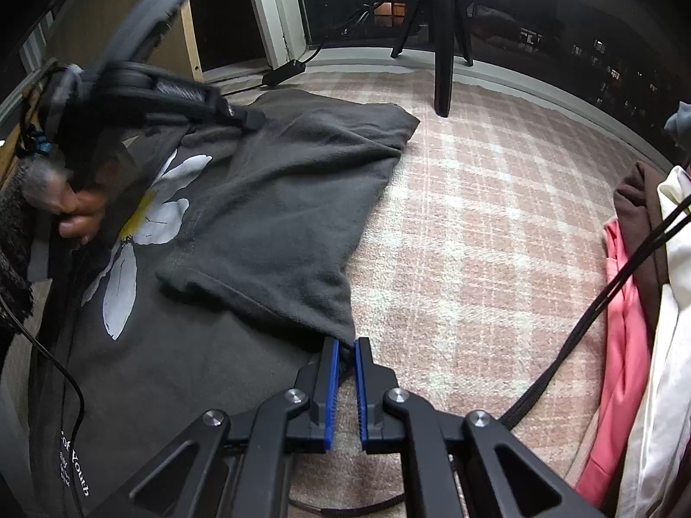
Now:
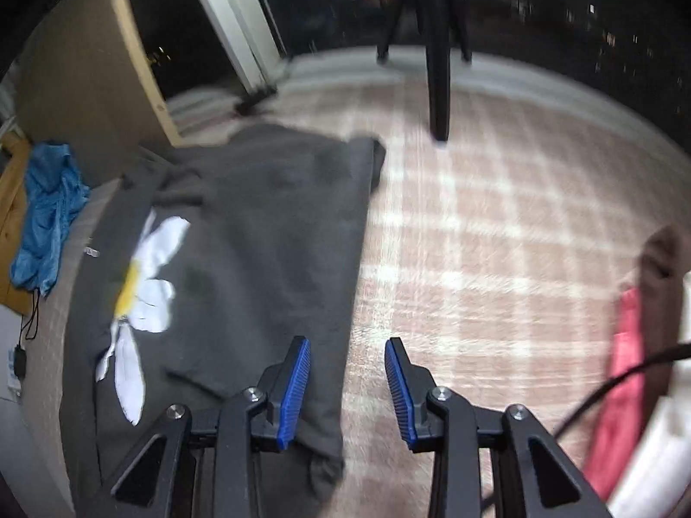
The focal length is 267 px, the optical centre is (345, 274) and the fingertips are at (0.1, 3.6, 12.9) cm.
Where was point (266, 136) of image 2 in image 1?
[295, 97]
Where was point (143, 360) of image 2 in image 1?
[139, 272]
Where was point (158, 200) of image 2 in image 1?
[183, 142]
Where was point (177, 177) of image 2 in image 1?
[206, 122]
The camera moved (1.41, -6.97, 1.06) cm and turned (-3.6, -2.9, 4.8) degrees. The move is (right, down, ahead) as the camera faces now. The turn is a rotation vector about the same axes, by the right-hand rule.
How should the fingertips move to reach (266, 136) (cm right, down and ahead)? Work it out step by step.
Match in image 1: (295, 97)
Lens distortion: too large to triangulate
Depth by eye ≈ 22.1 cm
Right of the camera ≈ -7.5 cm
Down from the camera ≈ -13.1 cm
From the fingertips = (right, down, depth) − fingertips = (-7.5, -13.1, 22.1) − (0.1, 3.6, 12.9) = (-7.6, -16.7, 9.2) cm
Would closing now pinch that exact spot? no
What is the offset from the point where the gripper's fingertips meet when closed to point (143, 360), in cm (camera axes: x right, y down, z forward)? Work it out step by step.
Match in image 1: (139, 272)
Lens distortion: too large to triangulate
Depth by eye ≈ 15.2 cm
Right of the camera ≈ -15.4 cm
Down from the camera ≈ 6.5 cm
From the fingertips = (right, down, depth) − fingertips = (-15.4, 6.5, 15.2) − (0.1, 3.6, 12.9) = (-15.5, 2.9, 2.3) cm
Would closing now pinch that exact spot? no
